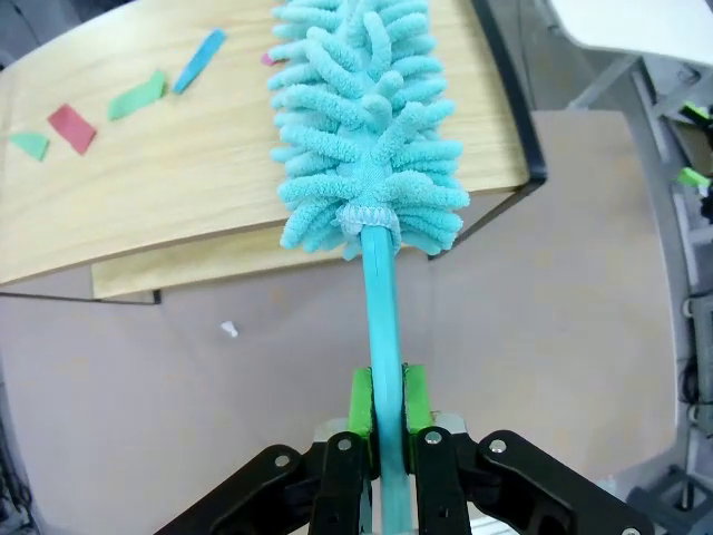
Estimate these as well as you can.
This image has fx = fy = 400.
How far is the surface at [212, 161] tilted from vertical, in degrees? 90
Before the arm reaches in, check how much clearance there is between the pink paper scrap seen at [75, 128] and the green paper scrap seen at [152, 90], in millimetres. 13
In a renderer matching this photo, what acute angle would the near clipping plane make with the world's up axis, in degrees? 85
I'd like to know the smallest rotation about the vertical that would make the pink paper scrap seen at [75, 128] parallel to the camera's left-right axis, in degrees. 38
